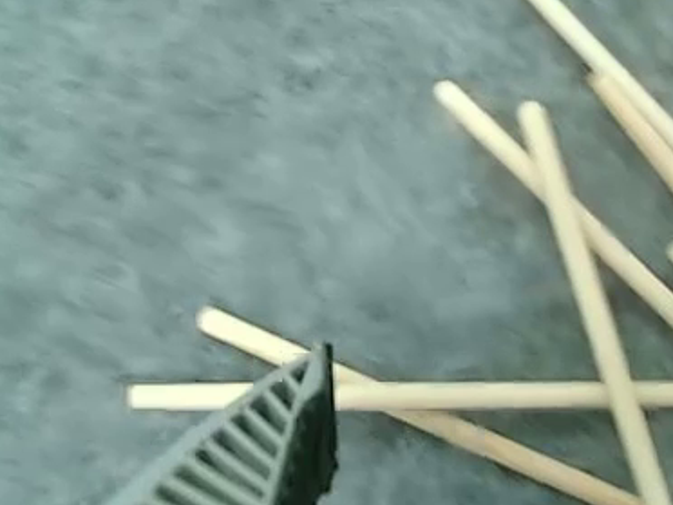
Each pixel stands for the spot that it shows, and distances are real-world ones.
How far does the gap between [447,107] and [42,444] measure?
0.113 metres

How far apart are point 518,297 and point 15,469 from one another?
4.34 inches

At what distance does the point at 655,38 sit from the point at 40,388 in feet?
0.526

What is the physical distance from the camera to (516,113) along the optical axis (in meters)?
0.189

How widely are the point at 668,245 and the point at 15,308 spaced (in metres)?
0.144

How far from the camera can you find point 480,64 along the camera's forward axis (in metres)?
0.192

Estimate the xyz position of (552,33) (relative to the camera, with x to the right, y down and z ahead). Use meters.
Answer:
(0.052, -0.053, 0.193)

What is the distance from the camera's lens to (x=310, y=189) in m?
0.185

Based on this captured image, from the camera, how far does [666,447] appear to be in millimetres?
172

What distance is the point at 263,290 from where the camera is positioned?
7.09 inches

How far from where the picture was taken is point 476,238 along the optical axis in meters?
0.183

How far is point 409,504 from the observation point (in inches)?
6.67

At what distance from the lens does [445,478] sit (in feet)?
0.559

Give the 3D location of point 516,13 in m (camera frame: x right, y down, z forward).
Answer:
(0.043, -0.057, 0.194)

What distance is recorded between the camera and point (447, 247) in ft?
0.598

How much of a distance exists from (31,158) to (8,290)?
29 mm

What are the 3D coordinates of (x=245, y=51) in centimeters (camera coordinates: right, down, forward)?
(-2.1, -4.6, 19.3)
